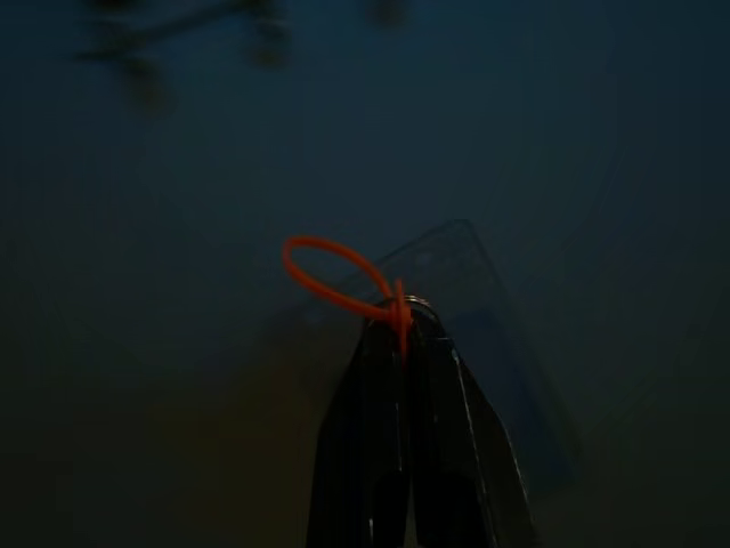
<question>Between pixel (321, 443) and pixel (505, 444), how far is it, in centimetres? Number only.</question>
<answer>2.9</answer>
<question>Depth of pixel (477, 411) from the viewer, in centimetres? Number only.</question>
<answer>7.7</answer>
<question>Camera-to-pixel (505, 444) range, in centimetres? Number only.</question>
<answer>7.2</answer>
